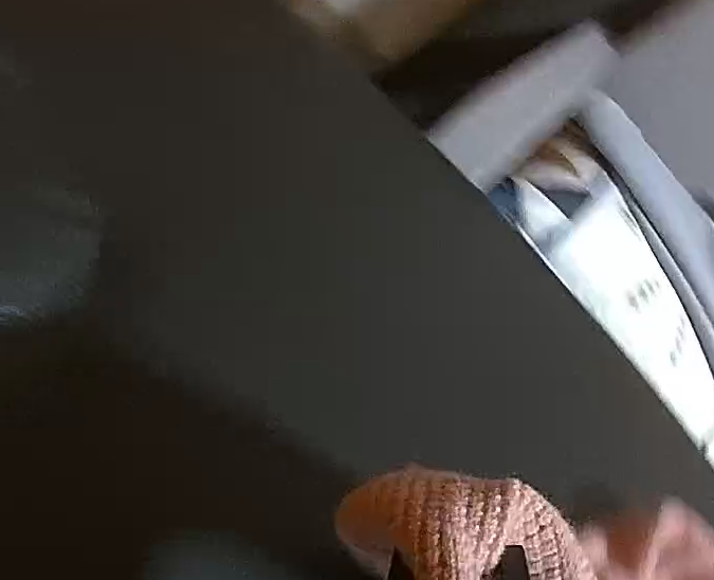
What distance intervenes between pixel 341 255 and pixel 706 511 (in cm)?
35.8

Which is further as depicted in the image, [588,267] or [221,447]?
[588,267]

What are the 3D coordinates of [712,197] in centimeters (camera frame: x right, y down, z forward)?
(52.1, -15.4, 86.8)

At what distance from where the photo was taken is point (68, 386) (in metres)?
0.250

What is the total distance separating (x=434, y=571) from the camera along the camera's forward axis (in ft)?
0.337

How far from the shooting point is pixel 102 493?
235 mm

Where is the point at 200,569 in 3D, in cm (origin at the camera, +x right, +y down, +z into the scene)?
(-6.5, 10.9, 23.9)

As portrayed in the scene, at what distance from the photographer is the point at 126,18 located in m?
0.372

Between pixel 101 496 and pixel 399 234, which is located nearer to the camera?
pixel 101 496

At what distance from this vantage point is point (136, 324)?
0.282 meters

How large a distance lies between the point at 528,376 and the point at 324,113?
0.218 m

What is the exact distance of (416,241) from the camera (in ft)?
1.340

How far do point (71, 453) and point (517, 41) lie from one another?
3.042ft

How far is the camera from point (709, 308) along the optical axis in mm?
742

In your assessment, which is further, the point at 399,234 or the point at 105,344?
the point at 399,234

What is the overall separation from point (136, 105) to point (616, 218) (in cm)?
58.2

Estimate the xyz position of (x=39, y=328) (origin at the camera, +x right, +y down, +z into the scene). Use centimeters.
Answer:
(-13.6, 1.2, 25.5)

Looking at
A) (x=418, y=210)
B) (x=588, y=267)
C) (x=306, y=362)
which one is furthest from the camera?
(x=588, y=267)

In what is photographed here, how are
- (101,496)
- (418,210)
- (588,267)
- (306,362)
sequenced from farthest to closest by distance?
(588,267), (418,210), (306,362), (101,496)

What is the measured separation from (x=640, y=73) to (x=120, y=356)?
0.854 metres

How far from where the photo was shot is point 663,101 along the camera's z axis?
859mm

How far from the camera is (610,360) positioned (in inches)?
18.38

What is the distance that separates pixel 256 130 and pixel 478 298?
175mm
